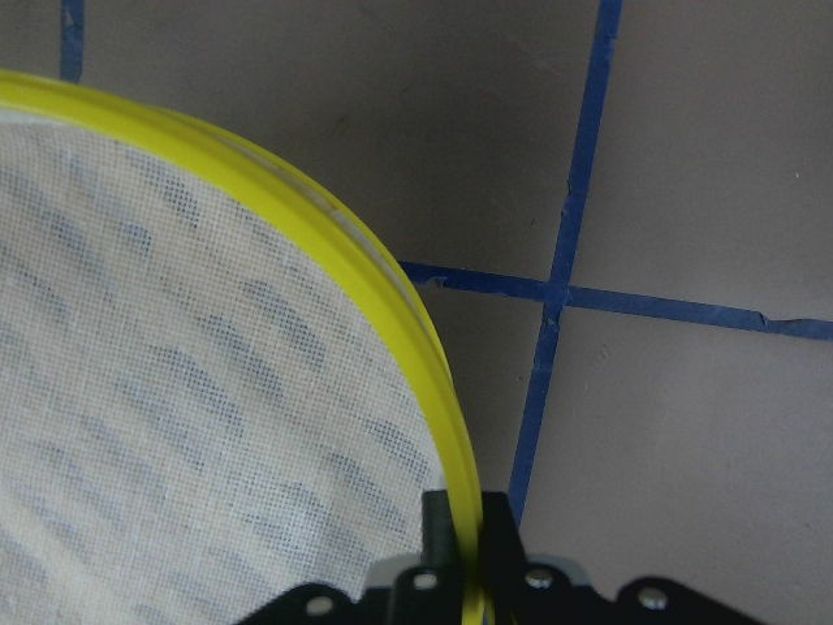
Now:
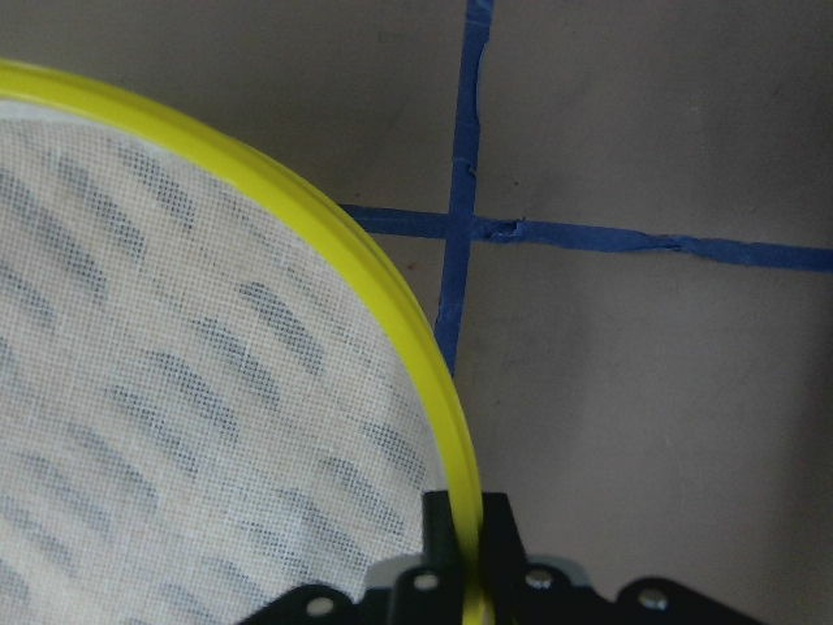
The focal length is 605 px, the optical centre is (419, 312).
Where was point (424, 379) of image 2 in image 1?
moved
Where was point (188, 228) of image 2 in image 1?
moved
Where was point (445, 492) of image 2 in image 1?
moved
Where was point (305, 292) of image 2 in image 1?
moved
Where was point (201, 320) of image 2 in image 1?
moved
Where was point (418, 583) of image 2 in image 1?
on the gripper
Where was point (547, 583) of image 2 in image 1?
on the gripper
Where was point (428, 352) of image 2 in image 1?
moved
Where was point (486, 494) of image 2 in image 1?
on the gripper
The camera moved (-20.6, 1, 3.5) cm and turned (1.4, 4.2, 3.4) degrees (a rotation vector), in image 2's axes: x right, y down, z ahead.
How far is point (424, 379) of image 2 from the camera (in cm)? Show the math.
In image 1: it moved, so can't triangulate
Depth by eye ~ 12.5 cm
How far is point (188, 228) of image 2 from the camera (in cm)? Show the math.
In image 1: it moved, so can't triangulate
Depth by eye ~ 13.9 cm
